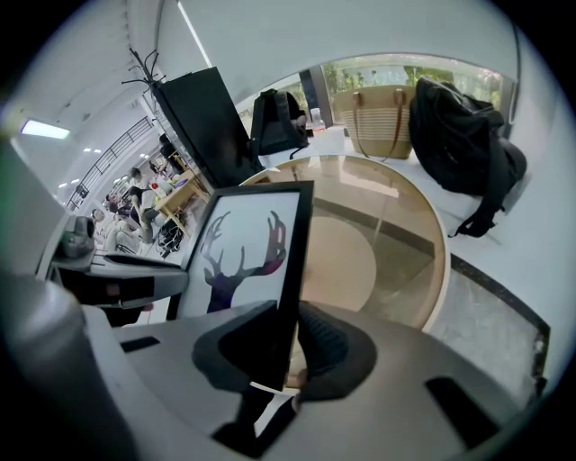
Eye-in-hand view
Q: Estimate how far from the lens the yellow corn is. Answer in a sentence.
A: I can't answer that: there isn't a yellow corn in the photo.
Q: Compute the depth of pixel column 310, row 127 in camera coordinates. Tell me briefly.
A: About 745 millimetres.
